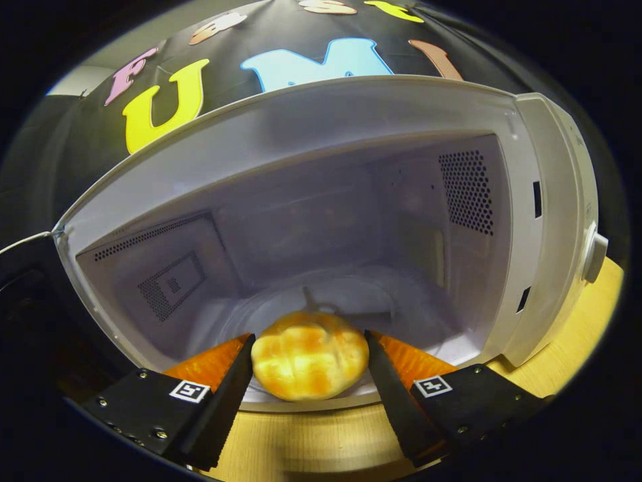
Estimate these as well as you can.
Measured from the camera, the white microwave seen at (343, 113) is 2.8 in away.
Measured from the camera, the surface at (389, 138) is 3.0 in away.
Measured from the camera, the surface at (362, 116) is 2.8 in away.
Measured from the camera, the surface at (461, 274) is 5.7 in away.
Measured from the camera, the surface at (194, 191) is 3.0 in away.
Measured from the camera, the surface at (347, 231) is 12.4 in away.
